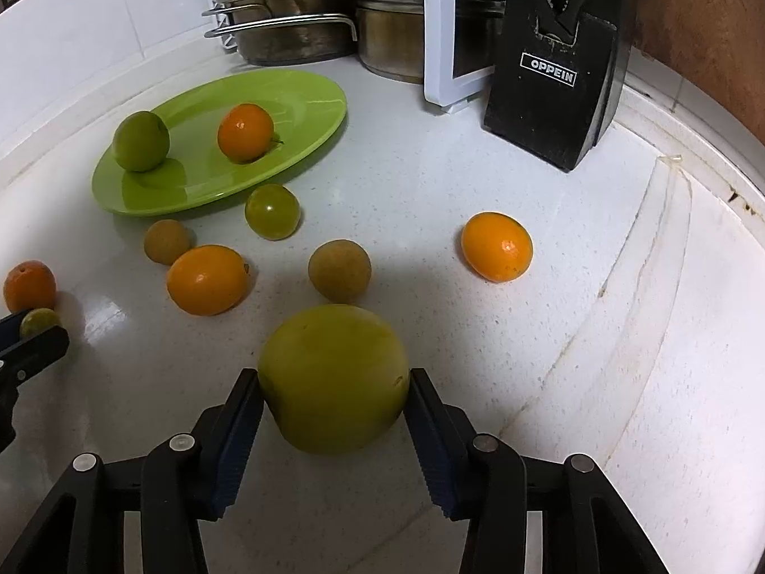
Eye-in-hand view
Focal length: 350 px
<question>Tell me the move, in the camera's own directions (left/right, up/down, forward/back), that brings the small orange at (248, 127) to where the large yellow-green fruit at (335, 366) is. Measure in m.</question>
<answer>0.056 m right, then 0.124 m down, then 0.112 m back</answer>
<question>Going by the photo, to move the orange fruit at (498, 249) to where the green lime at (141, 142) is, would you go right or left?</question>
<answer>Left</answer>
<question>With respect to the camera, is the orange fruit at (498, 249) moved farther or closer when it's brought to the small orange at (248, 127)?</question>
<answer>Farther</answer>
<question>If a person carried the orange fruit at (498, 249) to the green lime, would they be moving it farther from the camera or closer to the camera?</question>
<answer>Farther</answer>
